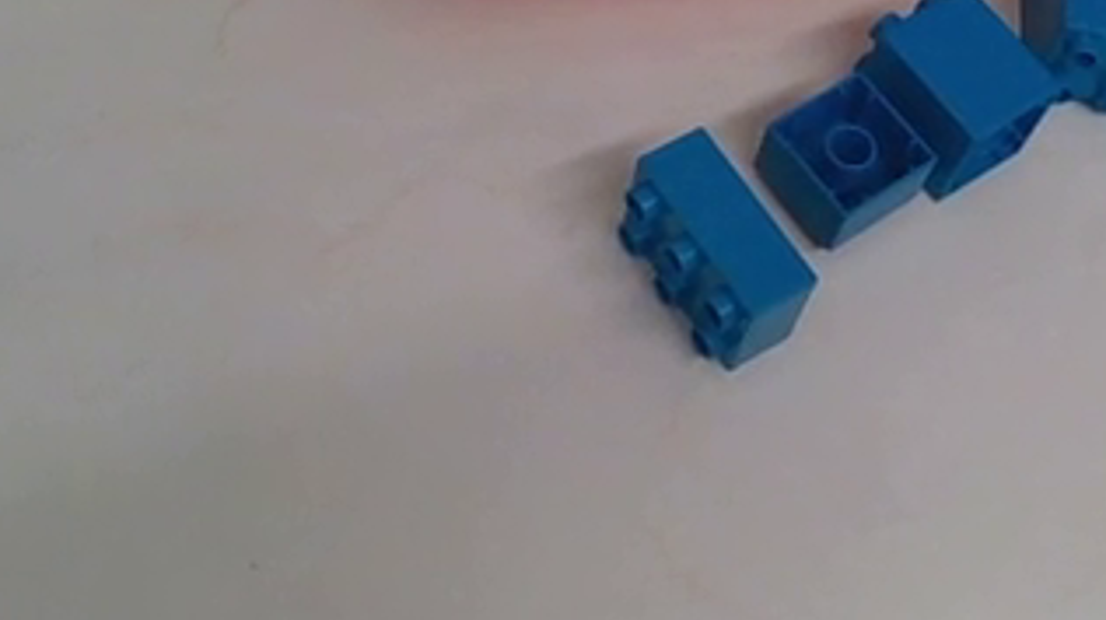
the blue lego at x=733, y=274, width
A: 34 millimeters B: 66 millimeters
A

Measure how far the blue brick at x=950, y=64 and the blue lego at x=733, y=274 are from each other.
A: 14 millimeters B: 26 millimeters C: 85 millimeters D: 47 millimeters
C

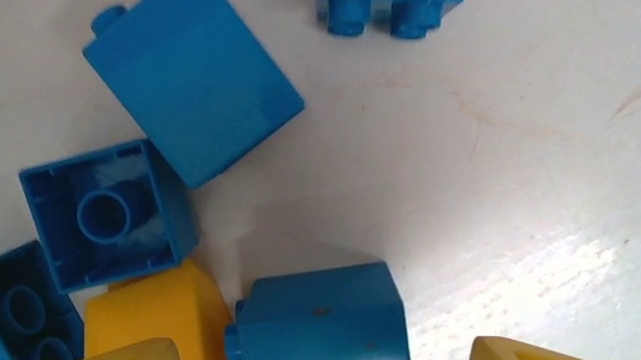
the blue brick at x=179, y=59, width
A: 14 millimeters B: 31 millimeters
B

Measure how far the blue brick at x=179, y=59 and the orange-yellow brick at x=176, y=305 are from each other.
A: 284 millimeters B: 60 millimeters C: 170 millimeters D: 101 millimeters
B

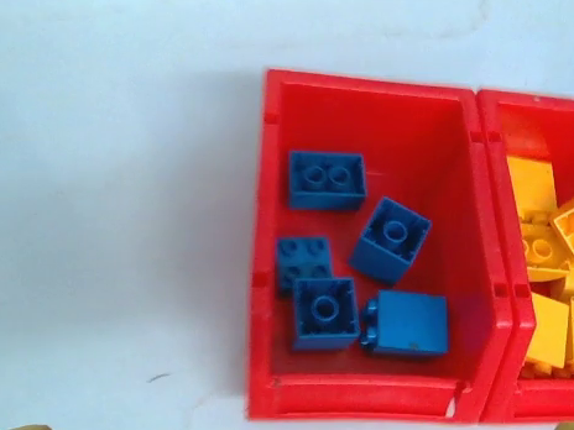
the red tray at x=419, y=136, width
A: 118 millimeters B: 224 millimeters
A

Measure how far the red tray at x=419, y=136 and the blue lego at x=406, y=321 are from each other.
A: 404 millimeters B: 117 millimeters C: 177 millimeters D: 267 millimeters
B

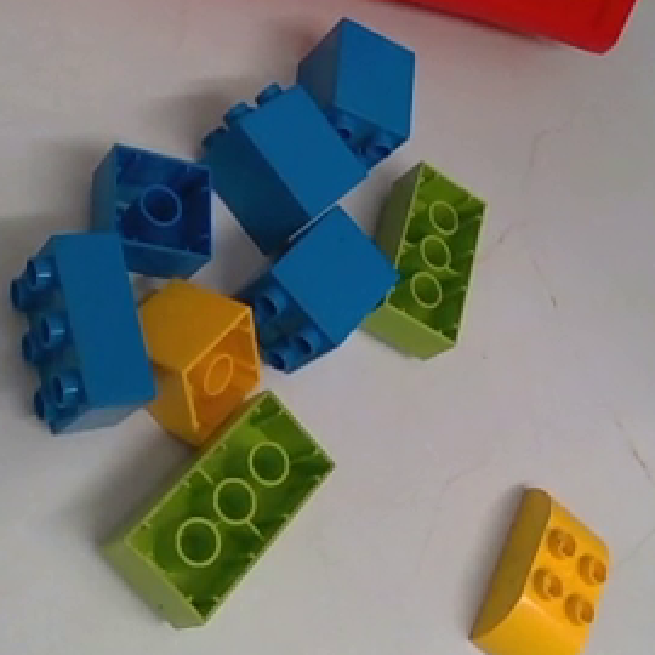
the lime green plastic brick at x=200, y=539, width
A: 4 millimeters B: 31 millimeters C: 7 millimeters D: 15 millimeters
B

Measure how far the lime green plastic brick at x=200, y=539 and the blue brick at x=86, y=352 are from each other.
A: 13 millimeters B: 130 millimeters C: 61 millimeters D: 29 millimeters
C

